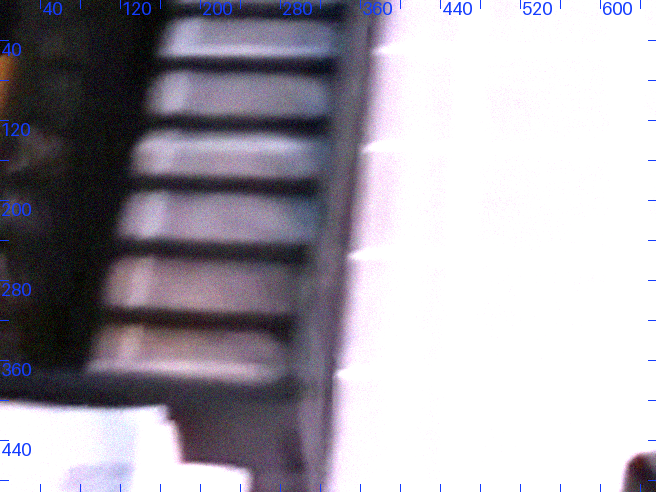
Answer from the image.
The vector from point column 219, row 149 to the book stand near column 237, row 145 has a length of 0.6cm.
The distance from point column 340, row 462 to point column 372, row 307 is 5.0cm.
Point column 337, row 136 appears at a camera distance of 31.9cm.
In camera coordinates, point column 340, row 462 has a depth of 37.5cm.
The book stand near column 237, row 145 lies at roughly 43.1cm from the camera.
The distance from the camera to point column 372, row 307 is 40.0cm.
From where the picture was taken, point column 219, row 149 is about 43.0cm away.
